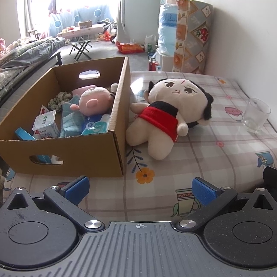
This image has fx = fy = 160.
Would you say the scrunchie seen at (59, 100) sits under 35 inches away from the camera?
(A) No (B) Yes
B
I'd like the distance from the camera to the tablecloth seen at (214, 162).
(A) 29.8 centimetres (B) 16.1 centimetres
A
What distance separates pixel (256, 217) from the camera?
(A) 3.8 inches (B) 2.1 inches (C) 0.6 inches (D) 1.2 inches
B
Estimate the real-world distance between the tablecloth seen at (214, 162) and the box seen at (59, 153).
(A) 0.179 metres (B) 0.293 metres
B
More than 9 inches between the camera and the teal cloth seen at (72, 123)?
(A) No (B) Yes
B
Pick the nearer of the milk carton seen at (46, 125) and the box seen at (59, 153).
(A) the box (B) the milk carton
A
